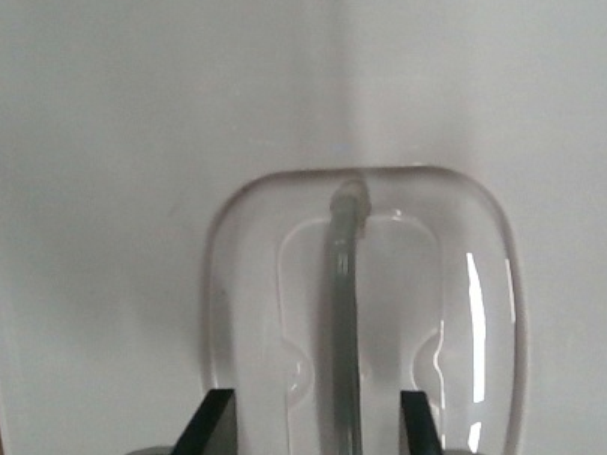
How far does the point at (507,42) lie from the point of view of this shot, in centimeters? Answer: 15.0 centimeters.
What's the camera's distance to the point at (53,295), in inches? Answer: 7.0 inches.
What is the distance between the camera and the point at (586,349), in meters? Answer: 0.165 meters.
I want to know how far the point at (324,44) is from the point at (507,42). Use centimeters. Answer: 4.9 centimeters.
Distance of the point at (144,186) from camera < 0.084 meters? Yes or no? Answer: No.
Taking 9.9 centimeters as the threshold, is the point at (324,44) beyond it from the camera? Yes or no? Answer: Yes.
